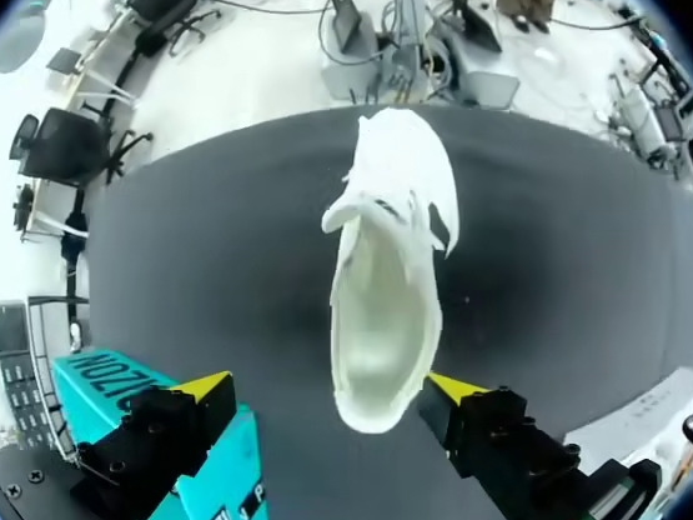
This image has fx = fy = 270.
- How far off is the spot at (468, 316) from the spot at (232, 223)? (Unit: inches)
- About 11.8 inches apart.
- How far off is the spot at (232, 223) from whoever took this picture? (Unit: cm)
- It's about 31.5 centimetres away.
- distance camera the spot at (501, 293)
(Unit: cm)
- The depth is 24.4 centimetres.
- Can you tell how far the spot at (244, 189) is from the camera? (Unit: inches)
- Its depth is about 12.4 inches.
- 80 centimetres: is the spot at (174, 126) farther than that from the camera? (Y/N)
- Y
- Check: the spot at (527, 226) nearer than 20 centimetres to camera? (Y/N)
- N
